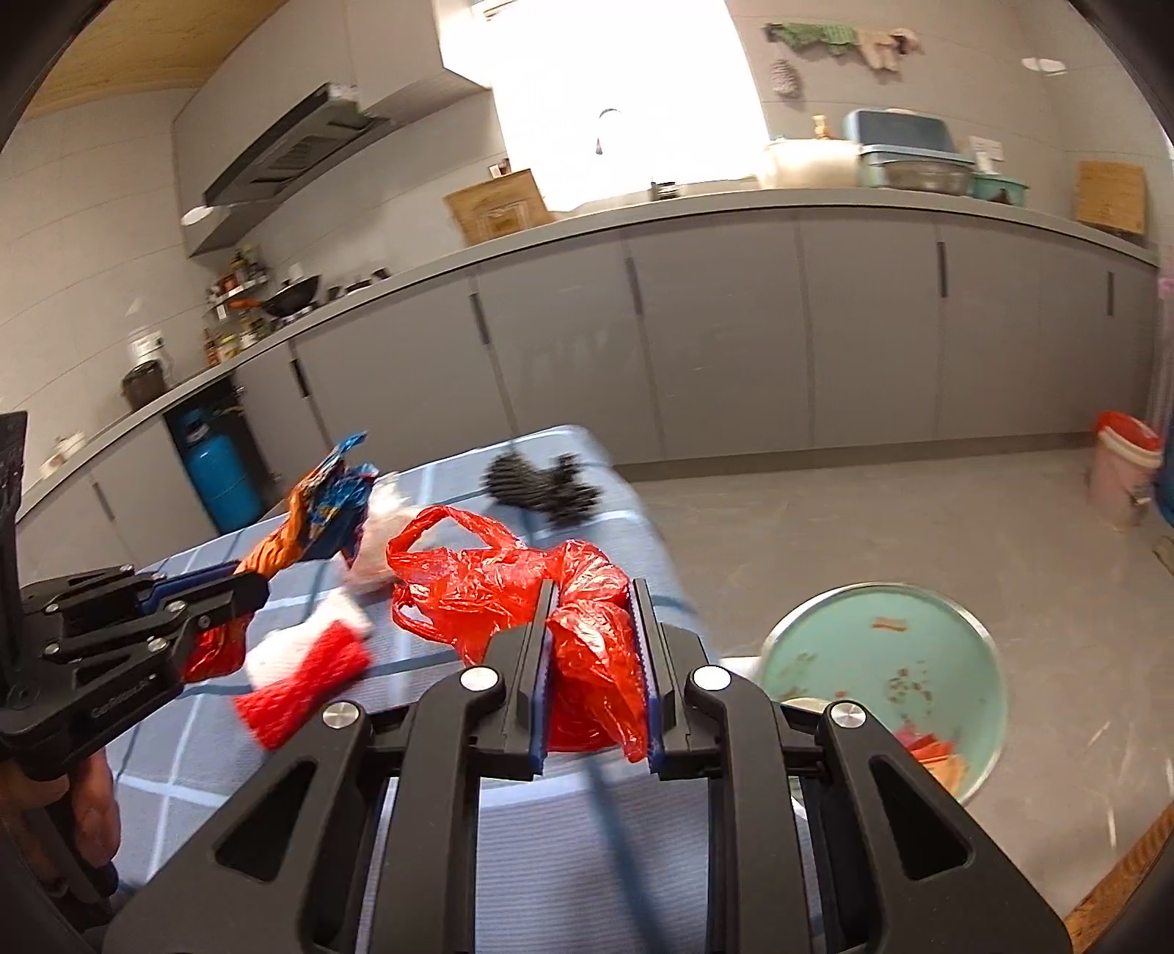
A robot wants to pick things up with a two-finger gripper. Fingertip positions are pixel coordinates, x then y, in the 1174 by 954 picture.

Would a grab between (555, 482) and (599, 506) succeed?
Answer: Yes

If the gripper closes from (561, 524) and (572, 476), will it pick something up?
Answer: Yes

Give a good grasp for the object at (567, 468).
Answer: [[517, 517], [611, 476]]

